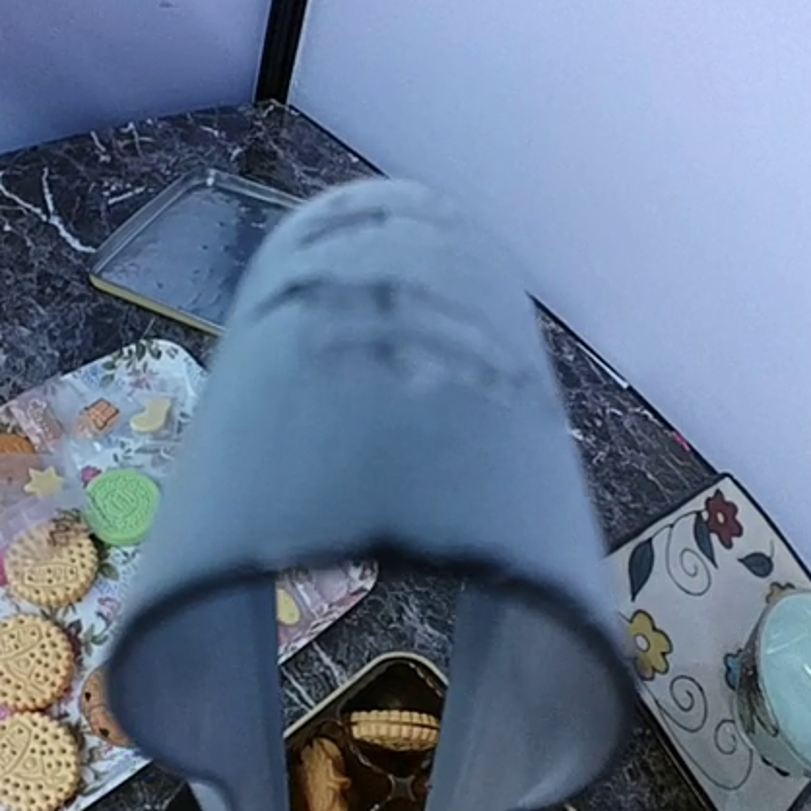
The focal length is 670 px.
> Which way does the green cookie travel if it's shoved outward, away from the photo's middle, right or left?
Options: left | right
left
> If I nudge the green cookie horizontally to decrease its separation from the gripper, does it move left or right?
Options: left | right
right
